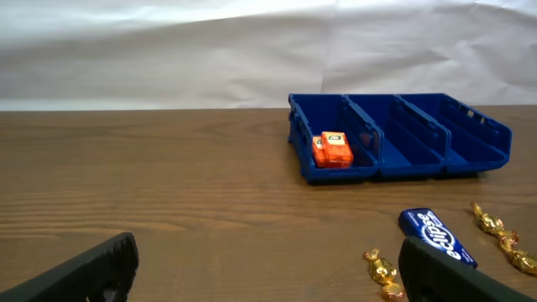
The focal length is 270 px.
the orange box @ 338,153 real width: 1.4 inches.
